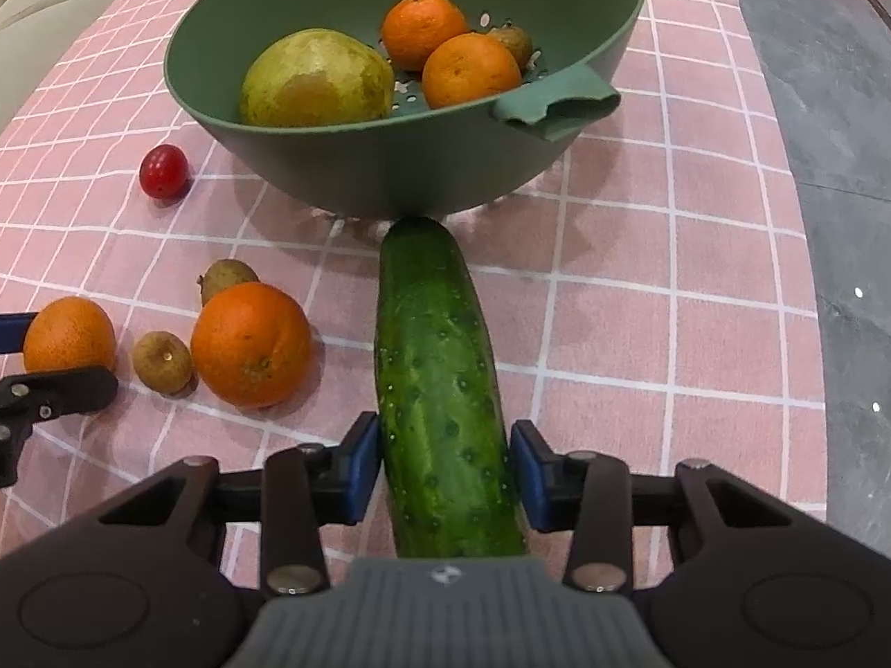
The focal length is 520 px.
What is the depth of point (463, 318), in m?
0.143
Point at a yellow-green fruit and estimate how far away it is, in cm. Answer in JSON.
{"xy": [315, 79], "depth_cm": 18.6}
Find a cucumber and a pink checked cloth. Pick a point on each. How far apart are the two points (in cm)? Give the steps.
Cucumber: at (446, 453), depth ≈ 11.7 cm
Pink checked cloth: at (646, 282), depth ≈ 18.8 cm
Gap in the image plane ≈ 8.7 cm
Depth gap = 18.8 - 11.7 = 7.1 cm
Total distance = √(gap in the image plane² + depth gap²) = √(8.7² + 7.1²) = 11.2 cm
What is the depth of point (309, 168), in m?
0.154
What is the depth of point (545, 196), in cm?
21.2
